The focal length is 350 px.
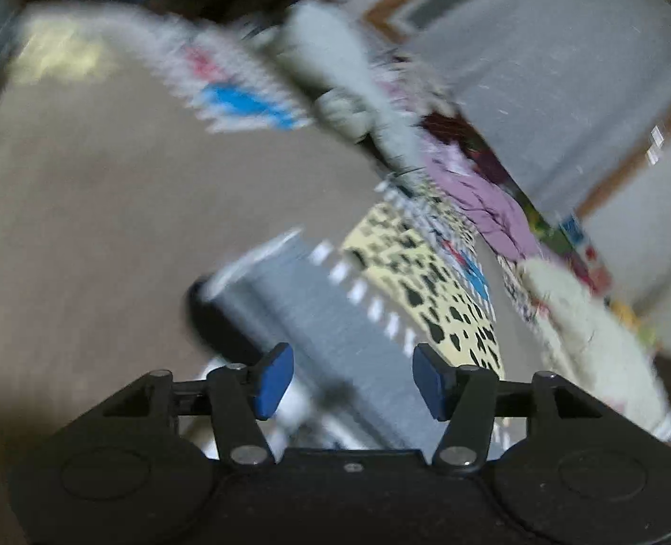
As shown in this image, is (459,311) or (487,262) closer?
(459,311)

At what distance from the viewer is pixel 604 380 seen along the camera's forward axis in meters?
0.76

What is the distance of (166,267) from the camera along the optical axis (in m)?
0.18

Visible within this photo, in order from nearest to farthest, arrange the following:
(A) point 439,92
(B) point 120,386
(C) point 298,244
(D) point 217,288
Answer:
(B) point 120,386, (D) point 217,288, (C) point 298,244, (A) point 439,92

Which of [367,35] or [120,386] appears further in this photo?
[367,35]

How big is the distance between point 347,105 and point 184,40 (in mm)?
317

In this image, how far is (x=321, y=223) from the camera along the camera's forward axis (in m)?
0.35

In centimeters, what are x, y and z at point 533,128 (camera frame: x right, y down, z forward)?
(89.9, -66.2, 133.5)

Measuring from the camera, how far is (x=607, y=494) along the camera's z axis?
0.04 meters

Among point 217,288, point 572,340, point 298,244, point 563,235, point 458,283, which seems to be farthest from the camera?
point 563,235

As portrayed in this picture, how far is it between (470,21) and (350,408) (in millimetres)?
1699

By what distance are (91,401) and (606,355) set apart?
1168 millimetres

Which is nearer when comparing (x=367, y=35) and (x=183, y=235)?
(x=183, y=235)

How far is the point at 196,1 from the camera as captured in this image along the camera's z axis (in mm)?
1291

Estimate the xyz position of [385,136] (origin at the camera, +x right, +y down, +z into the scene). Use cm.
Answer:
(10.0, -28.1, 68.7)

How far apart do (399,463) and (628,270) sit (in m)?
2.14

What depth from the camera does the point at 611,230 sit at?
1.43m

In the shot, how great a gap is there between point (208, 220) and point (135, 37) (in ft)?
1.06

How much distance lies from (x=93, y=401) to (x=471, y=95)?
1.67 m

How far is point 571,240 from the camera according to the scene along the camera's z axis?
1.50 meters

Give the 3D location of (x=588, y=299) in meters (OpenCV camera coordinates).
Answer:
(0.877, 0.098, 0.997)

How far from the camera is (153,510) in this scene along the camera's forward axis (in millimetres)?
42

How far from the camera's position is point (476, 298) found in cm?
60.8
